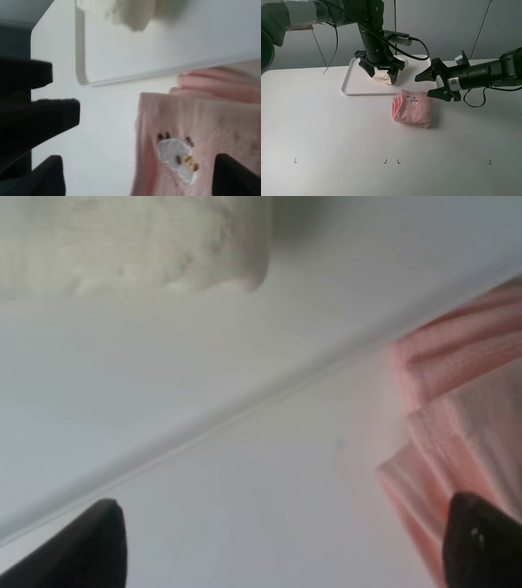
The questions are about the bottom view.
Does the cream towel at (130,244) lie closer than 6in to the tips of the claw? Yes
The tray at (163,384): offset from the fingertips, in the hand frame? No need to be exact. Using the gripper's own axes, the move from the fingertips to the tray at (163,384) is 2in left, 0in up and 3in forward.
